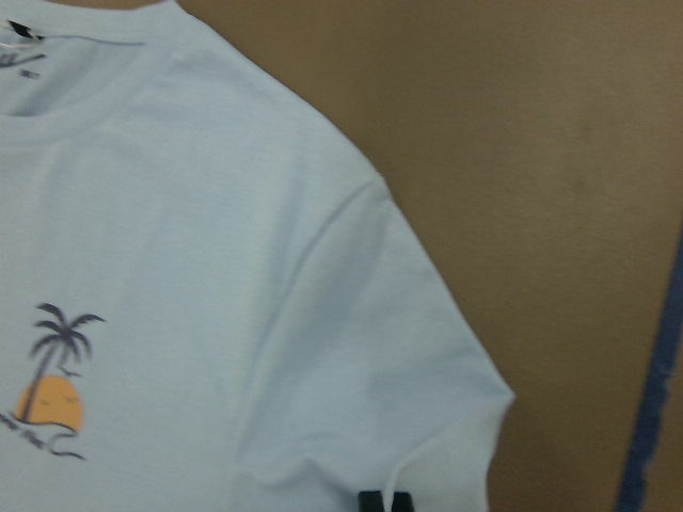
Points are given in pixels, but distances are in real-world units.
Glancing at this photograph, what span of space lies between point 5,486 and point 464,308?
0.239 metres

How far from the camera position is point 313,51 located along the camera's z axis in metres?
0.274

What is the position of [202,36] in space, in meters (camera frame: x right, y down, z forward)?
(-0.082, -0.126, 0.286)

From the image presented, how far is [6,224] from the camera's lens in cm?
27.4

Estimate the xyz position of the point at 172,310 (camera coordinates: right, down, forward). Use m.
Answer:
(-0.086, 0.029, 0.250)

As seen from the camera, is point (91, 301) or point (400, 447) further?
point (91, 301)

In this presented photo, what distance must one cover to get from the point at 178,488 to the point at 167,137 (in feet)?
0.593

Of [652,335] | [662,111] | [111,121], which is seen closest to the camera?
[652,335]

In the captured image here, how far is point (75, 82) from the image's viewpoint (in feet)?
0.954

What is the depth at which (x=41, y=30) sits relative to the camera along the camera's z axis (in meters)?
0.304

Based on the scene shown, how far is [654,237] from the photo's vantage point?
227 mm

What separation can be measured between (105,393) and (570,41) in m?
0.296

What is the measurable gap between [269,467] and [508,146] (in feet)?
0.622

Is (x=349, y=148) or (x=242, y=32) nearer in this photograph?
(x=349, y=148)

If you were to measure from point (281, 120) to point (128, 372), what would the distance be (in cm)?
15.2

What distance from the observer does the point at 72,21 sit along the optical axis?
302 millimetres

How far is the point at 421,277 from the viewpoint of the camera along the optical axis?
9.19 inches

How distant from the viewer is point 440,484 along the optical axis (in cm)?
18.8

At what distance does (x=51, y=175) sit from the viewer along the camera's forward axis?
27.8 centimetres

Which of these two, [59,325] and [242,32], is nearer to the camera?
[59,325]

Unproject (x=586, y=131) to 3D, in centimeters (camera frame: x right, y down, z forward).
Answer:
(12.0, -6.0, 24.3)

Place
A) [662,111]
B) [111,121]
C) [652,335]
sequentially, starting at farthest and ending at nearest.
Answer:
[111,121] → [662,111] → [652,335]

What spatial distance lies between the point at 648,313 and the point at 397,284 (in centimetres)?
11.2
